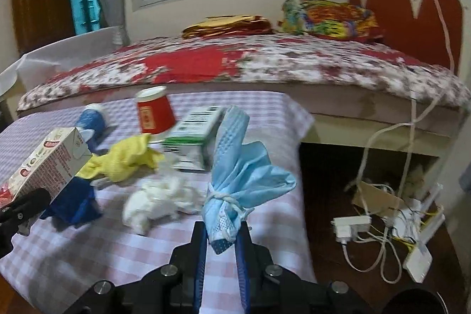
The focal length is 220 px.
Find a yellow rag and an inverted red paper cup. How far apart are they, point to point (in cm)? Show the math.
Yellow rag: at (124, 158), depth ≈ 26.1 cm
Inverted red paper cup: at (154, 114), depth ≈ 32.9 cm
Offset across the image ≈ 7.7 cm
Depth offset = 32.9 - 26.1 = 6.8 cm
Distance = sqrt(offset across the image^2 + depth offset^2) = sqrt(7.7^2 + 6.8^2) = 10.3 cm
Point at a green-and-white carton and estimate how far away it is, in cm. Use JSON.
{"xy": [195, 137], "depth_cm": 26.2}
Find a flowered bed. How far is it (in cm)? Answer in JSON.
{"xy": [251, 66], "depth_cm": 49.9}
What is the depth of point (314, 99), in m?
0.509
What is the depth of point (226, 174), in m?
0.117
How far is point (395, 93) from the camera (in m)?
0.415
